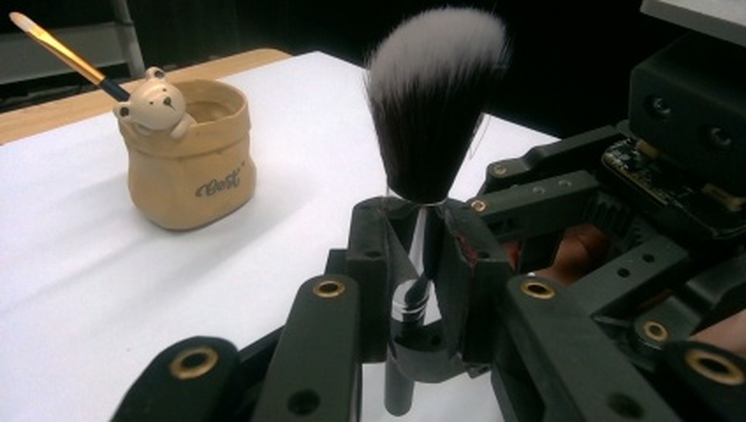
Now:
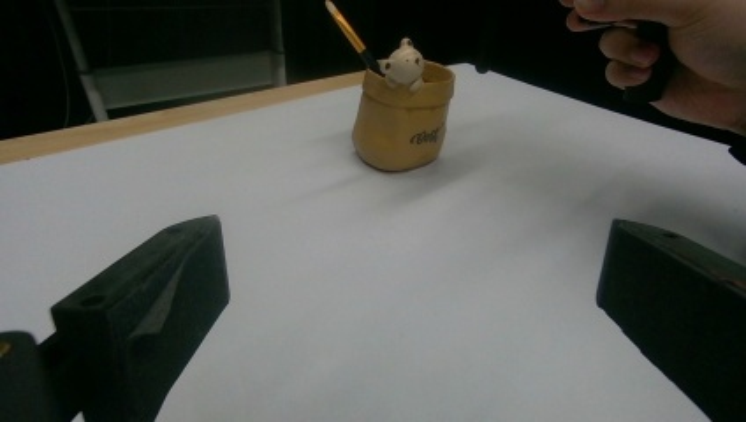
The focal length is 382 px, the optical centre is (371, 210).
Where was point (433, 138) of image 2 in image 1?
[232, 182]
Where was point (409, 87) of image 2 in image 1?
[169, 132]
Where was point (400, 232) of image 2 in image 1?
[174, 333]
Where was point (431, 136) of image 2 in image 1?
[228, 182]
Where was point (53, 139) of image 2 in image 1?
out of view
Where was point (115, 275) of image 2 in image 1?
on the gripper
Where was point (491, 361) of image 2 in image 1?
out of view
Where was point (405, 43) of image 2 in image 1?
[151, 74]
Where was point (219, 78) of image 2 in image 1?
[49, 57]
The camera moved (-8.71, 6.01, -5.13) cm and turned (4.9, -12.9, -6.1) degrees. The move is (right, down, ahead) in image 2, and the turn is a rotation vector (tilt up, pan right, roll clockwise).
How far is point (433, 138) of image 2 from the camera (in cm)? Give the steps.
Match in image 1: (232, 182)
Lens distortion: small
With the camera's turn undone = (232, 182) rotated by (-4.9, 12.9, 6.1) degrees = (325, 206)
Shift in x = 325 - 433 = -108 px
Pixels from centre = 325 - 371 = -46 px
Depth = (focal length * move right - pixels from centre * move ahead) / shift = (382 * (-8.71) - (-46) * (-5.13)) / (-108) = (-3327.22 - 235.98) / (-108) = -3563.2 / (-108) = 33.0 cm
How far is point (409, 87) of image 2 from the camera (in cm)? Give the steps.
Match in image 1: (169, 132)
Lens distortion: small
With the camera's turn undone = (169, 132) rotated by (-4.9, 12.9, 6.1) degrees = (277, 156)
Shift in x = 277 - 409 = -132 px
Pixels from centre = 277 - 371 = -94 px
Depth = (focal length * move right - pixels from centre * move ahead) / shift = (382 * (-8.71) - (-94) * (-5.13)) / (-132) = (-3327.22 - 482.22) / (-132) = -3809.44 / (-132) = 28.9 cm
